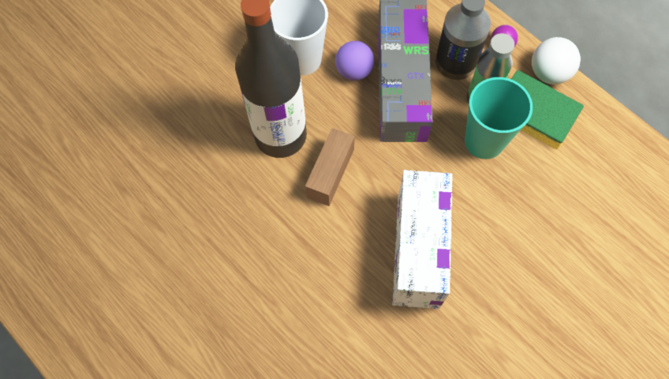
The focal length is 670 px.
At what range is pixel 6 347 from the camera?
5.013ft

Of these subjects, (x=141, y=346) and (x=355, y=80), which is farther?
(x=355, y=80)

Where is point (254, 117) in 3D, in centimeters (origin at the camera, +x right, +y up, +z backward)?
(-10.2, 9.2, -85.9)

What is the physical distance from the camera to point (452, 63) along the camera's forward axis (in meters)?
0.965

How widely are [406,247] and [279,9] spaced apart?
38.3 centimetres

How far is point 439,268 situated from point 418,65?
298mm

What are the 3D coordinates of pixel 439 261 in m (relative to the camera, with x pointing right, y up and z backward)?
(0.125, -0.086, -0.805)

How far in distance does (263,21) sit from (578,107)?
49.3 centimetres

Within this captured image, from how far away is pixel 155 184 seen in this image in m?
0.946

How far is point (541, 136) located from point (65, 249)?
2.217 ft

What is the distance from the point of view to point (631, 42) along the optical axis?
131.1cm

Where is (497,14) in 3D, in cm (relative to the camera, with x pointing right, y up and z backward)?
(25.2, 27.1, -104.3)

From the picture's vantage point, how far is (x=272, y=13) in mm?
924

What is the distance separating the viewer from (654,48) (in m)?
1.278

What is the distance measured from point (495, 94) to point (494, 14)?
20.1 cm

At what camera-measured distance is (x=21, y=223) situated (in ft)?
3.041

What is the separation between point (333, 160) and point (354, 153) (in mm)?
61

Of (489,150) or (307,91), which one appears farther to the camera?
(307,91)

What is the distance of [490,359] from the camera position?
0.852 metres

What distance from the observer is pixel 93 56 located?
1024 mm
